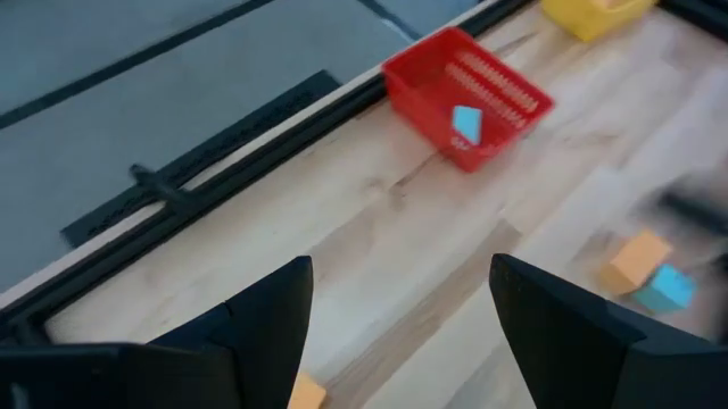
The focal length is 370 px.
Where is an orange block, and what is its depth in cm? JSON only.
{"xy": [626, 274], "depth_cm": 32.3}
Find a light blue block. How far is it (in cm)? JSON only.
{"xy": [666, 293], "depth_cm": 31.5}
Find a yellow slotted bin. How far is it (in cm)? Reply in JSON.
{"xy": [587, 17], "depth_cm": 48.3}
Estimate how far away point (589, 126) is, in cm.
43.9
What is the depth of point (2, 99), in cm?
147.6
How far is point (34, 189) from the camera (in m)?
1.298
